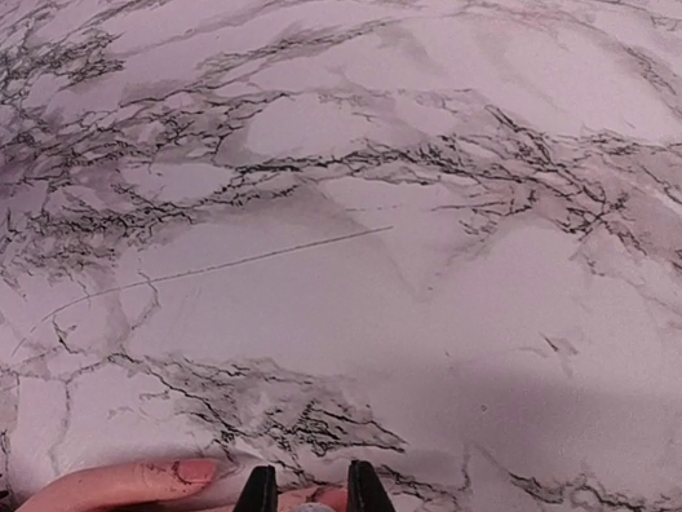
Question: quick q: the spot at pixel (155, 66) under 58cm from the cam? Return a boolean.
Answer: true

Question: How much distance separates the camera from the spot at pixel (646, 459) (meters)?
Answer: 0.124m

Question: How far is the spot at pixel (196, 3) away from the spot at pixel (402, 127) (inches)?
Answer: 8.7in

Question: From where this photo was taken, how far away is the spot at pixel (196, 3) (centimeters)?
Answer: 30.1cm

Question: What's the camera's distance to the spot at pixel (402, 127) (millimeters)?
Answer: 205mm

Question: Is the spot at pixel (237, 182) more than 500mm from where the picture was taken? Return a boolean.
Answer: false

